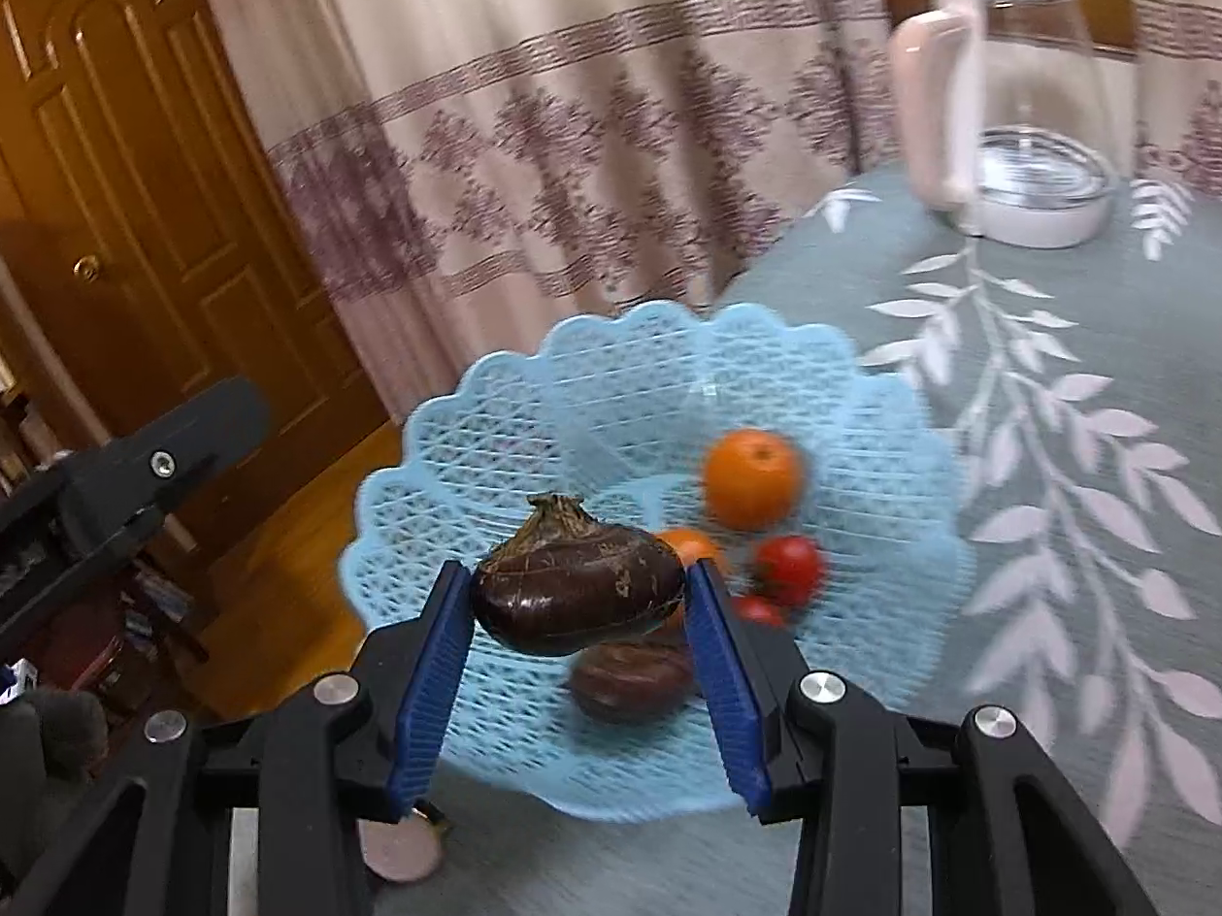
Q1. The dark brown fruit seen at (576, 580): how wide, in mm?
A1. approx. 36 mm

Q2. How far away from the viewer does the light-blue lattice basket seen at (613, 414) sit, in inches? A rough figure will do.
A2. approx. 11 in

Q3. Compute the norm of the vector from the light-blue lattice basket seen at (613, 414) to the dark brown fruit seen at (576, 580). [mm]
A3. approx. 176 mm

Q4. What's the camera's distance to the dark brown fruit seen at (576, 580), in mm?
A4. approx. 107 mm

